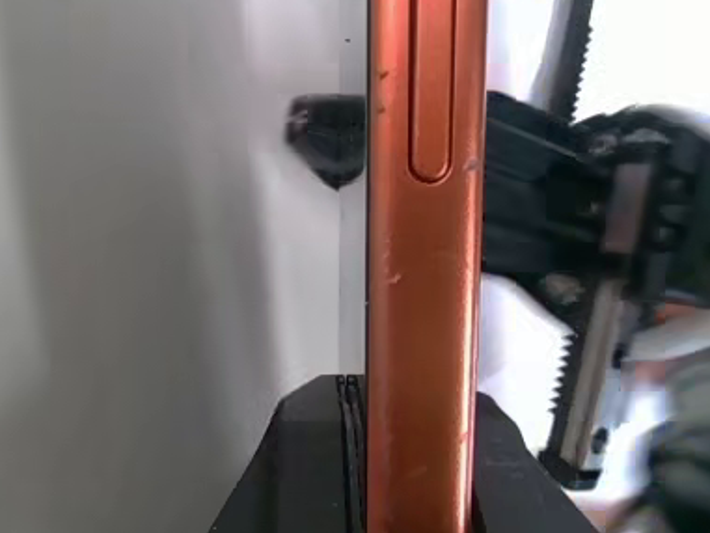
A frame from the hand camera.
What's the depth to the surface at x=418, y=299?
Looks like 0.062 m.
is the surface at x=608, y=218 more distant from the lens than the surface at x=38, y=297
Yes.
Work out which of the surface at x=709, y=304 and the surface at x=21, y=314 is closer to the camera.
The surface at x=21, y=314 is closest.
